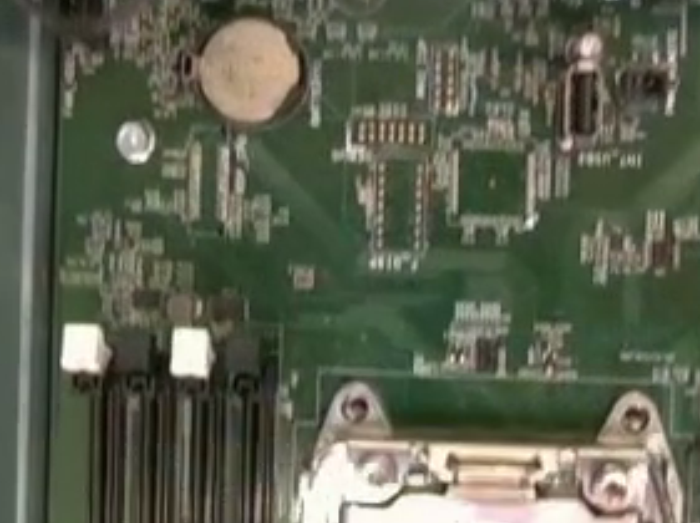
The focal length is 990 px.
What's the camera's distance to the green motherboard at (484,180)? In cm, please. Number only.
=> 19.6
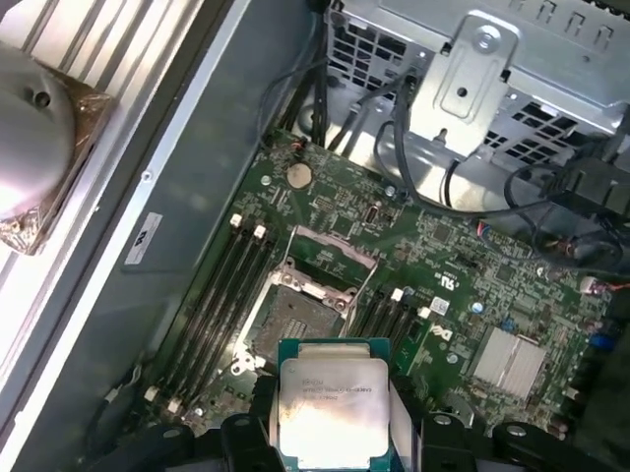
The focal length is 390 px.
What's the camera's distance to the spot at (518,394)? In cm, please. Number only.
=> 29.4
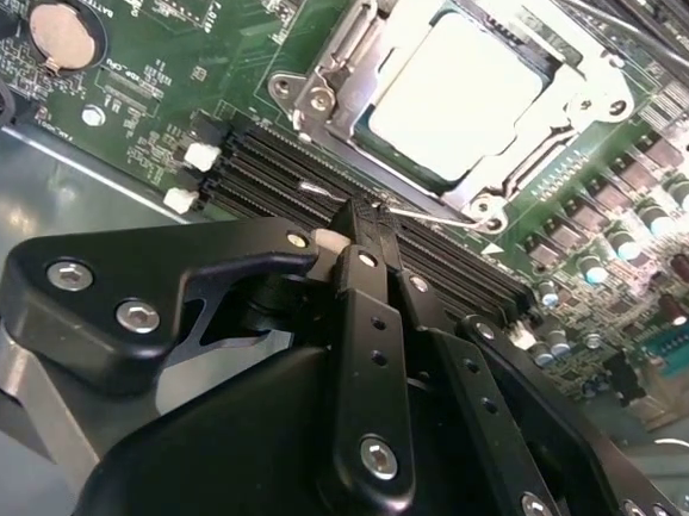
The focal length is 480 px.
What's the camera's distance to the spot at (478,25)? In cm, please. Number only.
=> 13.6
